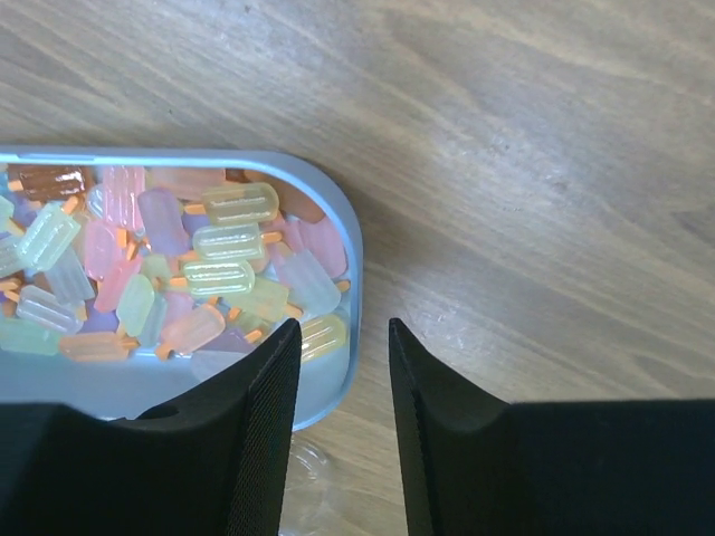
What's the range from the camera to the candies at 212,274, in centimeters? about 17.5 cm
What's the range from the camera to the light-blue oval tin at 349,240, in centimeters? about 15.0 cm
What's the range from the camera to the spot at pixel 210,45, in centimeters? about 16.1 cm
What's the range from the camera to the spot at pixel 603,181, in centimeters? about 16.6 cm
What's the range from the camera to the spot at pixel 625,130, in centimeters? about 15.9 cm
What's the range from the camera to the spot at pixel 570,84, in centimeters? about 15.6 cm
